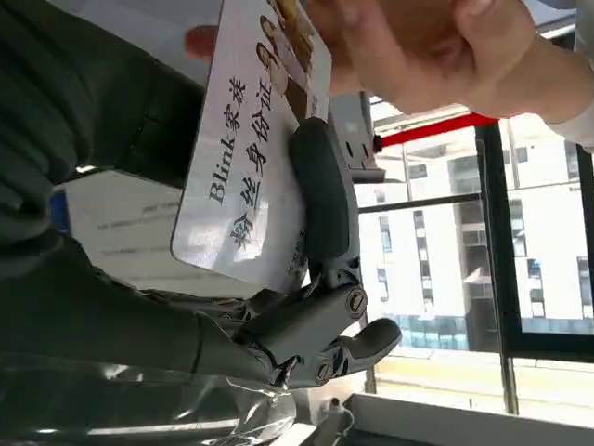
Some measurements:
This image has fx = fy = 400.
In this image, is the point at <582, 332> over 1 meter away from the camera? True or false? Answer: true
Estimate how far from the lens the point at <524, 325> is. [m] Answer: 2.87
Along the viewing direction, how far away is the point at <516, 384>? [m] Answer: 2.90
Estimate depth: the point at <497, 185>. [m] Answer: 3.05
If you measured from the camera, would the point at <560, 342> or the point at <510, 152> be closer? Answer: point at <560, 342>
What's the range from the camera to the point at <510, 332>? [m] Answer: 2.89
